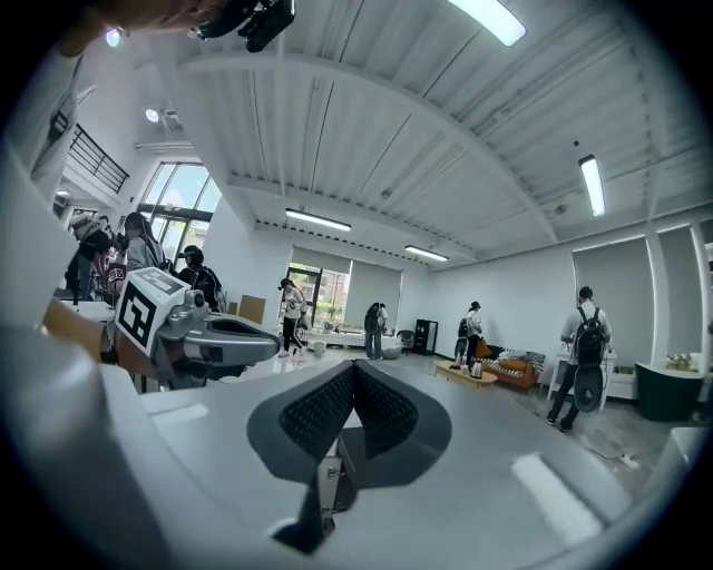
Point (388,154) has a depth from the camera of 1.67 metres.
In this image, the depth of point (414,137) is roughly 1.38 metres.
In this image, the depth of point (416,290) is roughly 5.45 metres.
